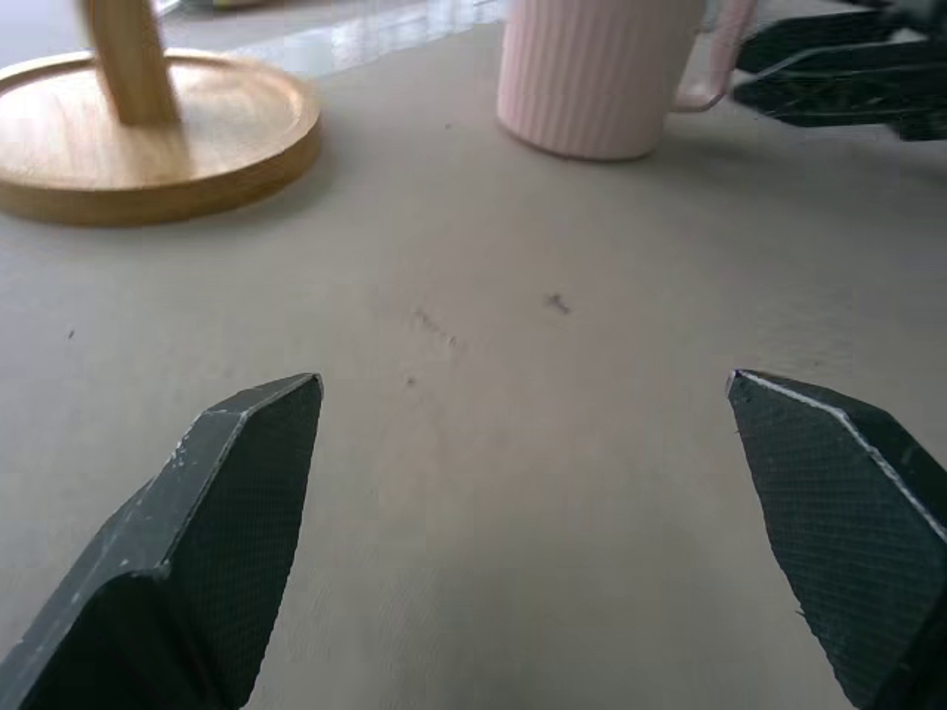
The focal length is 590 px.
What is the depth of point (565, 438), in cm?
14.4
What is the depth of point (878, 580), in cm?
6.5
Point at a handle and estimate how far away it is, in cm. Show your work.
Location: (123, 30)
Edges: (98, 69), (163, 52)
Span in the image = sqrt((163 - 98)**2 + (69 - 52)**2) = 67 px
Real span ~ 2.2 cm
Depth = focal length * real span / span in the image = 590 * 2.2 / 67 = 19.4 cm
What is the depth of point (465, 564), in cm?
11.8
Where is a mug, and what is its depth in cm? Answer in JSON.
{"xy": [594, 67], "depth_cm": 22.8}
